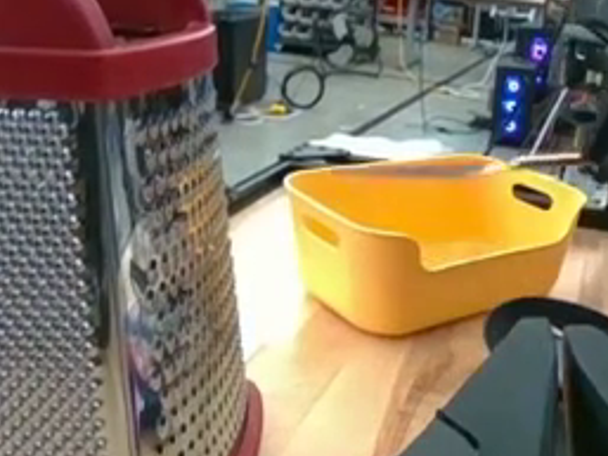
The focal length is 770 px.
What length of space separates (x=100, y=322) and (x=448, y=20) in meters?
4.333

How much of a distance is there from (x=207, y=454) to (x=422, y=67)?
4.081m

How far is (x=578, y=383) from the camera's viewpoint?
0.087 metres

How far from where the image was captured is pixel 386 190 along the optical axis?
633 millimetres

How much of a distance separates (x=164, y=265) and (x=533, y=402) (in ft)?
0.735

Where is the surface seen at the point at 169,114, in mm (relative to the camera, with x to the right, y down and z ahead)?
(-46, -41, 294)

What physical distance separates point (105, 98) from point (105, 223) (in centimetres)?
4.1

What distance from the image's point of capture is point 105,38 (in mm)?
260

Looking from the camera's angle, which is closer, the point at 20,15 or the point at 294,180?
the point at 20,15

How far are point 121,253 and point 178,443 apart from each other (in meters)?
0.081

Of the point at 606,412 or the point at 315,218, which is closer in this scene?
the point at 606,412

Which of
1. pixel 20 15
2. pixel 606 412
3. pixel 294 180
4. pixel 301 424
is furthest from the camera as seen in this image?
pixel 294 180

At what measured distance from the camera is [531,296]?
547 millimetres

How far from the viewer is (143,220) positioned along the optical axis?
28.1cm

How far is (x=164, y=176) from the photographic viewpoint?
288 millimetres

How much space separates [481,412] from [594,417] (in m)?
0.016

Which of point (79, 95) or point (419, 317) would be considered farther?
point (419, 317)

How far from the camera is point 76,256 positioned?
0.270 metres

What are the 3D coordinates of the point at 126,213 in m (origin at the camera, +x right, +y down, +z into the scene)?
(-0.057, -0.005, 0.276)

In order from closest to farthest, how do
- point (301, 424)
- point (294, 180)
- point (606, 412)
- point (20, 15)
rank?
point (606, 412), point (20, 15), point (301, 424), point (294, 180)

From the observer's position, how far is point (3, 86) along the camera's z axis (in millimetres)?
254

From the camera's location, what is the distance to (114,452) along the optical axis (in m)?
0.288

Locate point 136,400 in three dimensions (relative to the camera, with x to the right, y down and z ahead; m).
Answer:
(-0.056, 0.060, 0.289)
